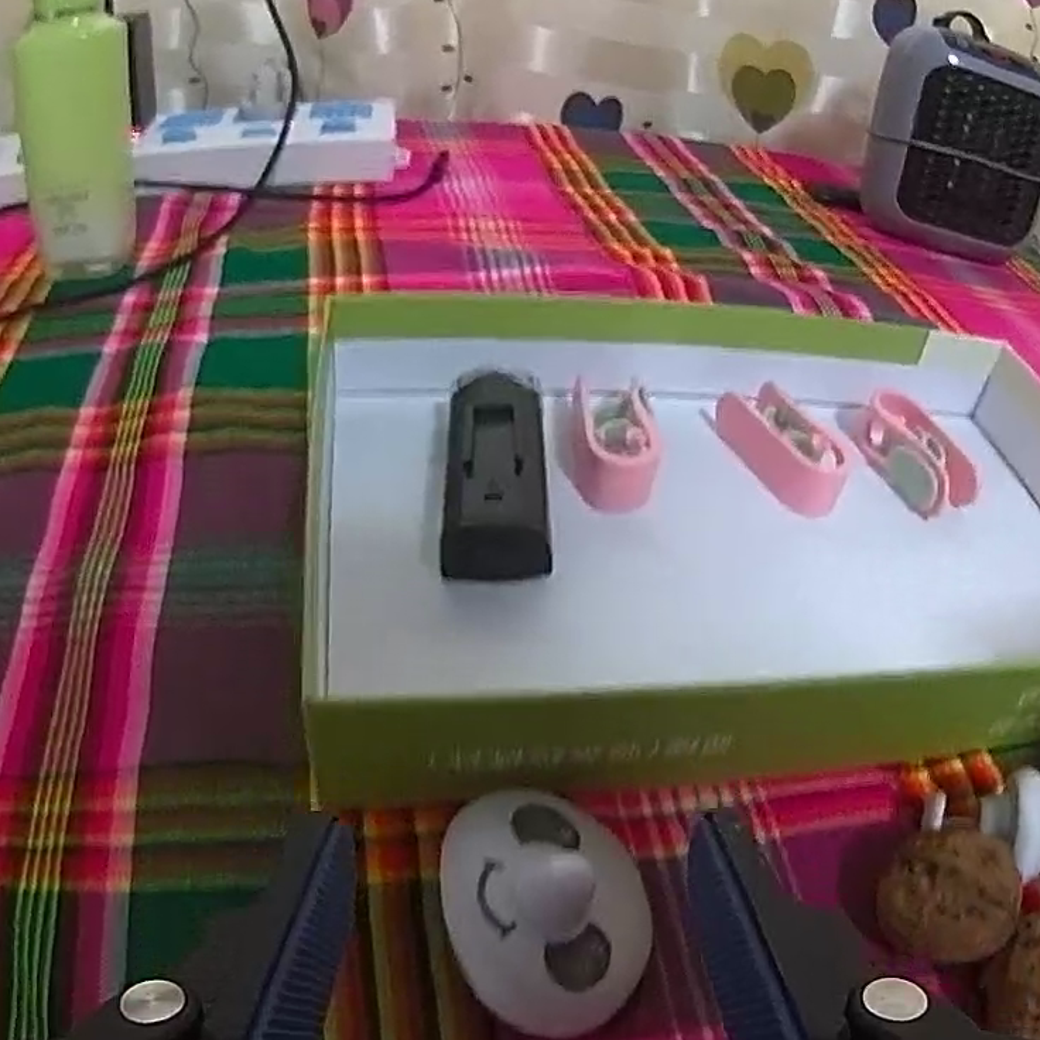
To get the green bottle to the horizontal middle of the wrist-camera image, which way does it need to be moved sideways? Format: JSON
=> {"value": "right"}
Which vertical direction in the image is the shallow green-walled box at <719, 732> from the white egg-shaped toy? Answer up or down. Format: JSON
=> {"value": "up"}
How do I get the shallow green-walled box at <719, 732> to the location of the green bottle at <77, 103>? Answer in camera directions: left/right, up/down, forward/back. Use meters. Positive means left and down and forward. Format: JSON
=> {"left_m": 0.206, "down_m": -0.216, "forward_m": 0.096}
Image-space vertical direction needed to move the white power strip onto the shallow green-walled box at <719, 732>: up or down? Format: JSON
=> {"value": "down"}
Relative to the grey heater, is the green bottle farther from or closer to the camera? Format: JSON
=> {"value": "closer"}
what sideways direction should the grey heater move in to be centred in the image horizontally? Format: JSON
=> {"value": "left"}
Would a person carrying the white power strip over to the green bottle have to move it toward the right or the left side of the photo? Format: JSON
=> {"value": "left"}
